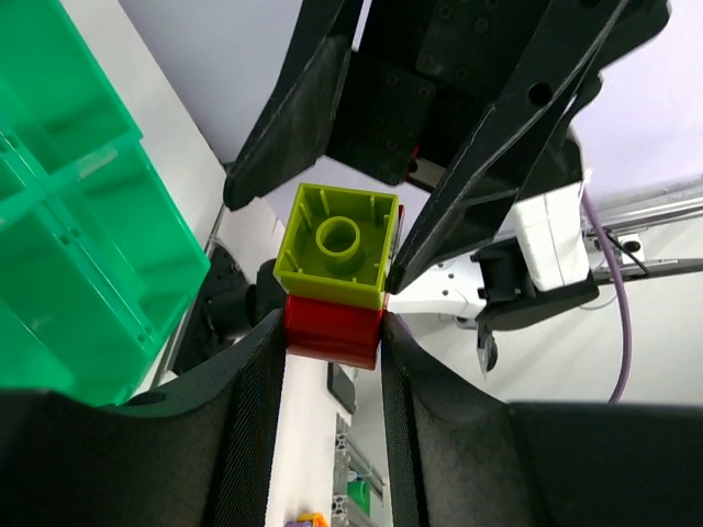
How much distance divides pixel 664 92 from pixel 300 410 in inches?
29.84

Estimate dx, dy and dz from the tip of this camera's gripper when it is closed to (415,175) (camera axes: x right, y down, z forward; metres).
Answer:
(0.037, -0.061, 0.053)

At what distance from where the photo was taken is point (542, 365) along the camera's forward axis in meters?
1.338

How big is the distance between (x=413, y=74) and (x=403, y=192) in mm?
592

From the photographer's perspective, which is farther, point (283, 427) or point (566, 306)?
point (283, 427)

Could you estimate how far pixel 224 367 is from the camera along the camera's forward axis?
0.093 m

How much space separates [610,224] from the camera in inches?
30.08

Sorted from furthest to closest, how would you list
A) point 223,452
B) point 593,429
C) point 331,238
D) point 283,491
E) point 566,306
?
point 283,491
point 566,306
point 331,238
point 223,452
point 593,429

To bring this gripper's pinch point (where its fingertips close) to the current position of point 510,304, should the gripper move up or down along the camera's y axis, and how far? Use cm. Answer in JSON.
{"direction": "down", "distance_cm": 2.5}

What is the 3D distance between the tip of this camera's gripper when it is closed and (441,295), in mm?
353

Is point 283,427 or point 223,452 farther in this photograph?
point 283,427

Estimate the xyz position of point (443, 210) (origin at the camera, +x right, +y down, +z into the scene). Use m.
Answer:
(0.028, -0.017, 0.130)

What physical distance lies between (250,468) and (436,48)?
6.26 inches

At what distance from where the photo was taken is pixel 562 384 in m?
1.405

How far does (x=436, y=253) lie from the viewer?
5.96 inches

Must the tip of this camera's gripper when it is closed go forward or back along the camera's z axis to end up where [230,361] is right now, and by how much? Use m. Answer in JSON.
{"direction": "back", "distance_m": 0.053}

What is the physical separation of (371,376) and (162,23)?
42.36 inches

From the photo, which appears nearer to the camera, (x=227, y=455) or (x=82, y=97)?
(x=227, y=455)

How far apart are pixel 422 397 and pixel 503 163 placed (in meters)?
0.120

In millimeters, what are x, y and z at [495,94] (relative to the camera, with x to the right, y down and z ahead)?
(57, -67, 167)

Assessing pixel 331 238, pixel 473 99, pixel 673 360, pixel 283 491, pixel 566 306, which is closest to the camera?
pixel 331 238

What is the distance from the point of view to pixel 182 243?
0.412 meters

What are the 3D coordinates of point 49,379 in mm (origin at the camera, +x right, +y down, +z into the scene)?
(-229, 86, 325)

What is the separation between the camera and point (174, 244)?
413mm

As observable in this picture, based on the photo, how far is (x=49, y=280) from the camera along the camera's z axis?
0.290 meters

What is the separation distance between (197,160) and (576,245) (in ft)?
1.612

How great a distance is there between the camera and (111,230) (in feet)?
1.322
